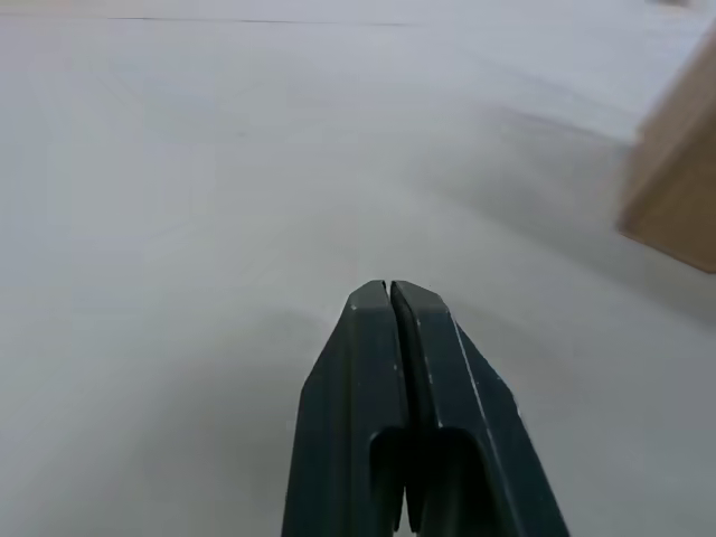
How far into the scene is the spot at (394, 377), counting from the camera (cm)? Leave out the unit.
6.2

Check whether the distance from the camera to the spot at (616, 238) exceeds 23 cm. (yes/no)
no

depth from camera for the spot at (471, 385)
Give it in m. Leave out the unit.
0.063

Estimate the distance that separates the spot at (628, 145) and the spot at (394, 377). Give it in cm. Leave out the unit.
21.4

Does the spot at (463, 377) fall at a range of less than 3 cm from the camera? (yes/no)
no

